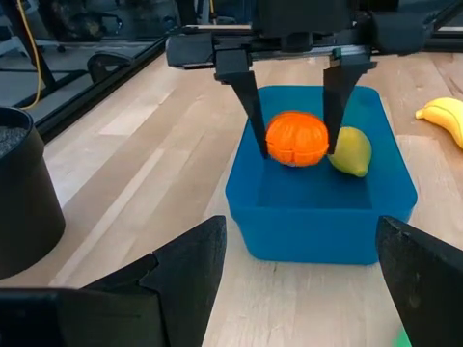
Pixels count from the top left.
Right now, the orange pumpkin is 0.143 m from the gripper tips.
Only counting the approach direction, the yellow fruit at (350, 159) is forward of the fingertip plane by 0.187 m.
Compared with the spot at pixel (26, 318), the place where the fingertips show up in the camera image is higher.
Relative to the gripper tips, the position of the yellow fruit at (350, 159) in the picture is higher.
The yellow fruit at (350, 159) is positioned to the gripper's right.
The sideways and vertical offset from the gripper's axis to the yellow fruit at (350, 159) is 0.061 m to the right and 0.030 m down.
